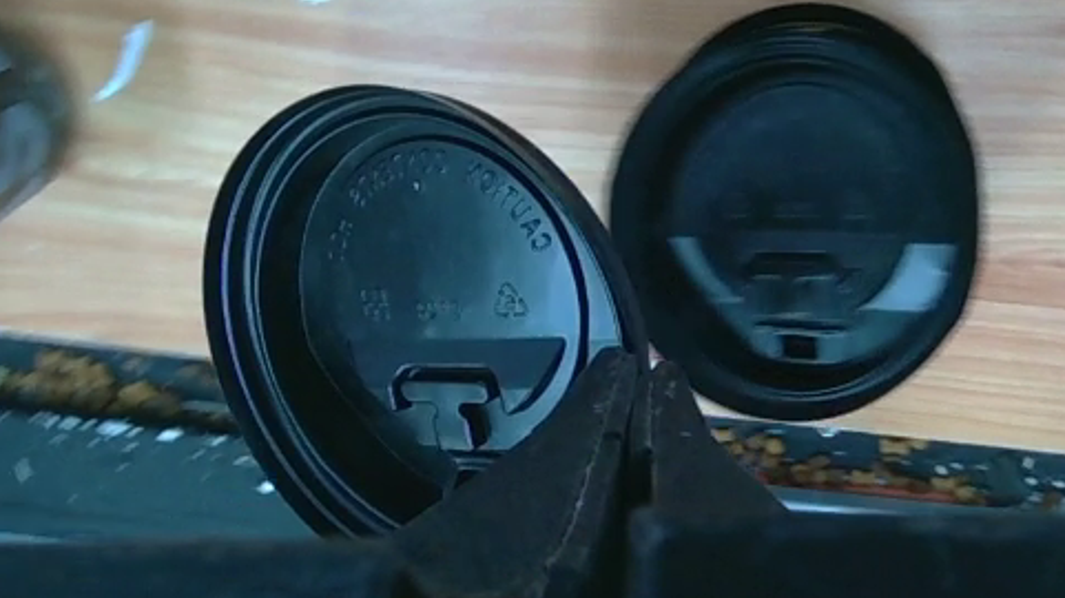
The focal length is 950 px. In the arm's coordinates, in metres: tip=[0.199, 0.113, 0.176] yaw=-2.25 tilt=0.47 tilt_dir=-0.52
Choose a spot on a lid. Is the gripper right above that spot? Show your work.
Lid: pixel (798, 165)
Spot straight below the gripper: (687, 170)
Offset right in the picture ≈ 0.027 m
Offset up in the picture ≈ 0.003 m
Picture right, in the arm's axes = (cos(yaw), sin(yaw)) = (cos(-2.25), sin(-2.25)) = (-0.628, -0.778)
Picture up, in the arm's axes = (-sin(yaw), cos(yaw)) = (0.778, -0.628)
Move = offset right × picture right + offset up × picture up = 0.027 × (-0.628, -0.778) + 0.003 × (0.778, -0.628) = (-0.015, -0.023) m
New position = tip + move = (0.199, 0.113) + (-0.015, -0.023) = (0.184, 0.090) m
Distance to move = √((-0.015)² + (-0.023)²) = 0.027 m
Lined up (within 0.02 m)? 0.027 ≥ 0.02, so no
